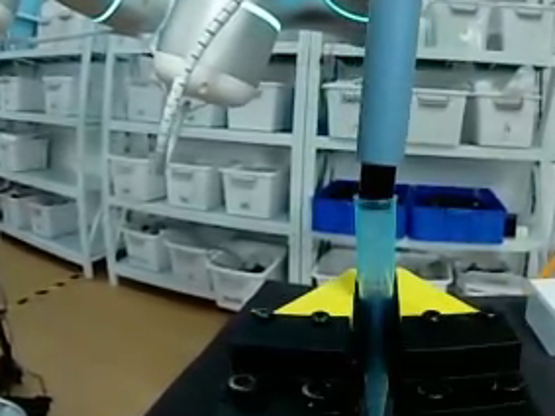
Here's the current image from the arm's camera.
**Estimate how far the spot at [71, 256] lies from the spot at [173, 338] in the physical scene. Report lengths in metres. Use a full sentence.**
The direct distance between the spot at [173, 338] and the spot at [71, 256] works out to 1.06 metres.

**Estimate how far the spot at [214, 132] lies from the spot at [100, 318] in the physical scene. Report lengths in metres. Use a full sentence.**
The direct distance between the spot at [100, 318] and the spot at [214, 132] works out to 1.14 metres.

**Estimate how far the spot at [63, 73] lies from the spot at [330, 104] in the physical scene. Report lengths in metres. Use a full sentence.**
The direct distance between the spot at [330, 104] and the spot at [63, 73] works out to 2.34 metres.

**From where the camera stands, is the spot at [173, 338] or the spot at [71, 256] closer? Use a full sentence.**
Checking the spot at [173, 338] against the spot at [71, 256], the one with less depth is the spot at [173, 338].

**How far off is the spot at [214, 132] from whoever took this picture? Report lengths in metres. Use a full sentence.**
From the lens, the spot at [214, 132] is about 1.98 metres away.

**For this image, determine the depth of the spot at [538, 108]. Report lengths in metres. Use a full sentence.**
From the lens, the spot at [538, 108] is about 1.77 metres away.

